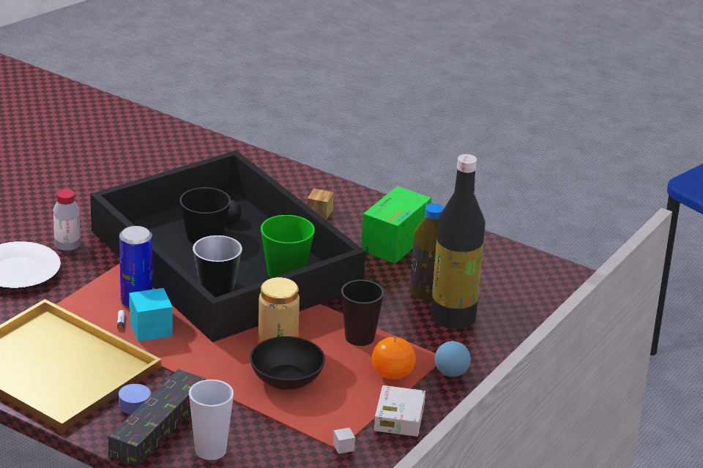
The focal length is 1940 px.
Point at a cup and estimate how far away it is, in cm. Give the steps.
Pixel: (211, 417)
Opposite edges: (211, 379), (211, 459)
Span in the image = 459 - 379 = 80 px
Actual span ≈ 11.8 cm
Depth = focal length × actual span / span in the image = 1940 × 11.8 / 80 = 286.1 cm
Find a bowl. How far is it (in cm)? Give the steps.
Pixel: (287, 362)
Opposite edges: (251, 363), (324, 363)
Span in the image = 324 - 251 = 73 px
Actual span ≈ 11.4 cm
Depth = focal length × actual span / span in the image = 1940 × 11.4 / 73 = 303.0 cm
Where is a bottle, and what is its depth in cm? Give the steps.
Pixel: (67, 221)
Opposite edges: (65, 189), (67, 250)
Span in the image = √((67 - 65)² + (250 - 189)²) = 61 px
Actual span ≈ 10.9 cm
Depth = focal length × actual span / span in the image = 1940 × 10.9 / 61 = 346.7 cm
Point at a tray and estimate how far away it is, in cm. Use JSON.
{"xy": [65, 365], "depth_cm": 305.6}
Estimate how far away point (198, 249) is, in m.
3.232
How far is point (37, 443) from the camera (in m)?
4.189
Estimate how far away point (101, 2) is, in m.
6.077
